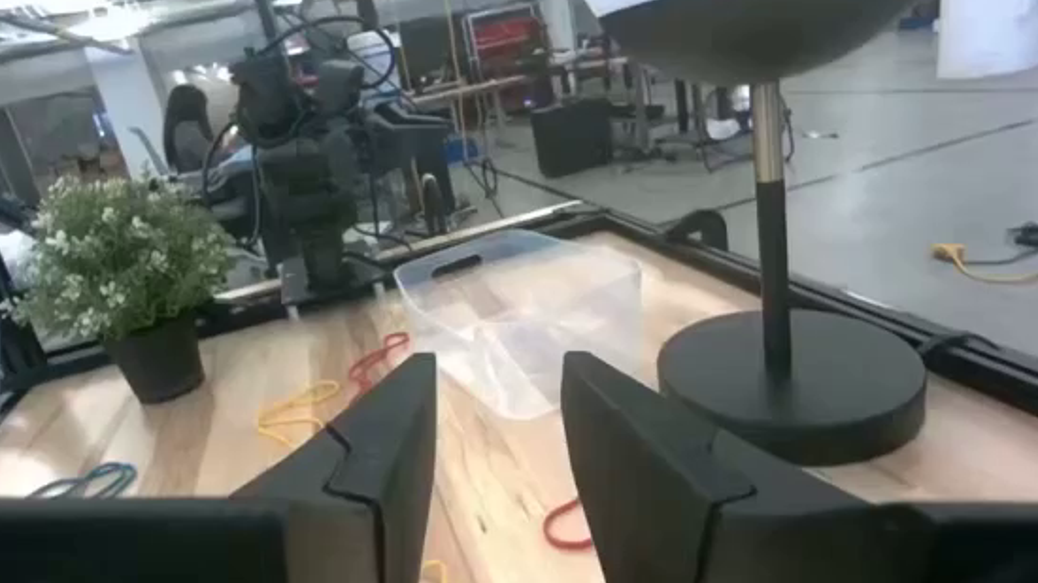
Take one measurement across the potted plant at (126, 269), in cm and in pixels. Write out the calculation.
Actual size ~ 15.7 cm
Opposite edges: (107, 349), (147, 182)
Apparent size = sqrt((147 - 107)**2 + (349 - 182)**2) = 172 px
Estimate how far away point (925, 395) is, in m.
0.37
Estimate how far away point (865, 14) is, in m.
0.29
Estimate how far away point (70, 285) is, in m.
0.50
